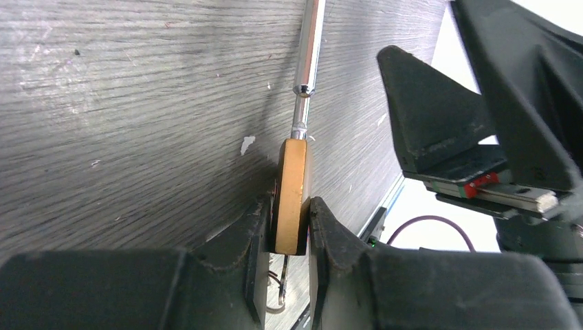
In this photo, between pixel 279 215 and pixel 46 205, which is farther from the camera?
pixel 279 215

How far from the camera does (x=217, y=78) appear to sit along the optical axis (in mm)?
105

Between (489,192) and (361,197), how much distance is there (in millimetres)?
211

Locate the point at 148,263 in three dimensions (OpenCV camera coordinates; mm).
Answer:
(-17, 11, 35)

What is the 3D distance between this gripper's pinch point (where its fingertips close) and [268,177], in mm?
16

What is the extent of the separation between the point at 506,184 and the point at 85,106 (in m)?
0.174

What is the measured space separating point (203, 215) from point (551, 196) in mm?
144

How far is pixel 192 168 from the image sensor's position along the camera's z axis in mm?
106

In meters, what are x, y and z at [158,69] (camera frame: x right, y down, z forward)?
(-0.038, -0.028, 0.084)

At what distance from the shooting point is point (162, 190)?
0.321 feet

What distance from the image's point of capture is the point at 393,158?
1.528 ft

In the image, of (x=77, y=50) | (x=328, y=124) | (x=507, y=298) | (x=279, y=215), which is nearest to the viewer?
(x=507, y=298)

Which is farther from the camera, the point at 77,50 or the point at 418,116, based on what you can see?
the point at 418,116

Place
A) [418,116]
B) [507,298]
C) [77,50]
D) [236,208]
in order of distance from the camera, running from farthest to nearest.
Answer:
[418,116]
[236,208]
[77,50]
[507,298]

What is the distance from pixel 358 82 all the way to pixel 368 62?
0.071 ft

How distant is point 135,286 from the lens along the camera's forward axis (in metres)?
0.033

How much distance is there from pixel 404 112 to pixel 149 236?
15.2 centimetres

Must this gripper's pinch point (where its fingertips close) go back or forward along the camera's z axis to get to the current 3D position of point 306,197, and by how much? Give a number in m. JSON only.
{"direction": "back", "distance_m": 0.027}

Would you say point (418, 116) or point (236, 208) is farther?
point (418, 116)

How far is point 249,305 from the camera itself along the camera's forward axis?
0.291 feet

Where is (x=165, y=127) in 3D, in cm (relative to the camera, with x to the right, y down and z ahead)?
(-3.9, -1.2, 9.2)

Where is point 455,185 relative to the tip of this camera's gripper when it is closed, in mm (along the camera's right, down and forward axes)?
(89, -8, 6)

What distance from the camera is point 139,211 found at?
9.2 cm

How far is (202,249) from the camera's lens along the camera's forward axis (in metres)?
0.082

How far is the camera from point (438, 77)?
18.1cm

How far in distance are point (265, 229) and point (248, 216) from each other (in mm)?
11

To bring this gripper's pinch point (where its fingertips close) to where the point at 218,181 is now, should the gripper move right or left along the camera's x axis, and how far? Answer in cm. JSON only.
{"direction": "left", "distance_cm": 2.7}
